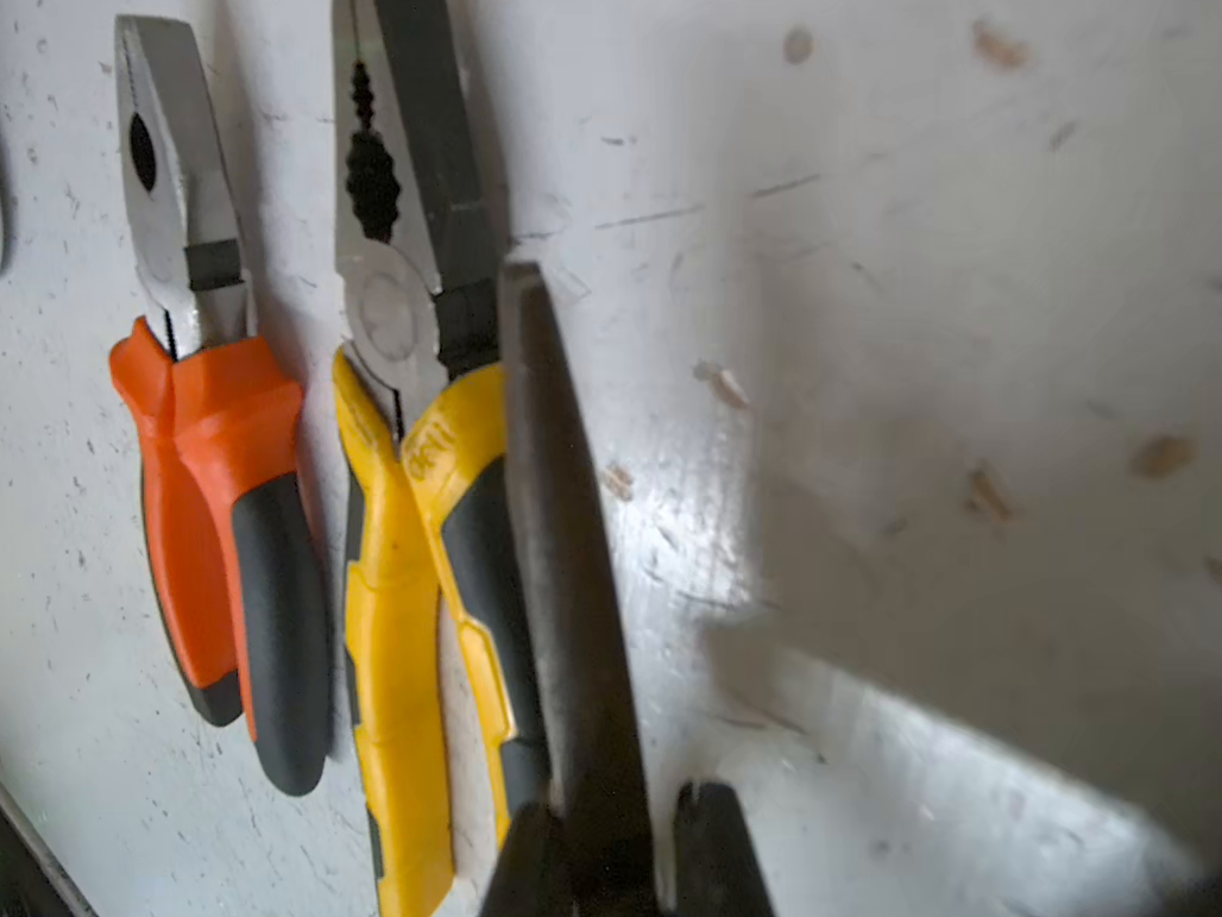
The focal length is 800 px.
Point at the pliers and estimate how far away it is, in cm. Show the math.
Position in the image: (207, 393)
Endpoints: (130, 15), (292, 795)
Size in the image = sqrt((292 - 130)^2 + (795 - 15)^2) = 797 px
Actual size: about 15.5 cm
Depth = focal length * actual size / size in the image = 800 * 15.5 / 797 = 15.6 cm
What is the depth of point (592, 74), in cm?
9.9
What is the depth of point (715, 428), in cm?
10.5
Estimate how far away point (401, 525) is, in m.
0.130
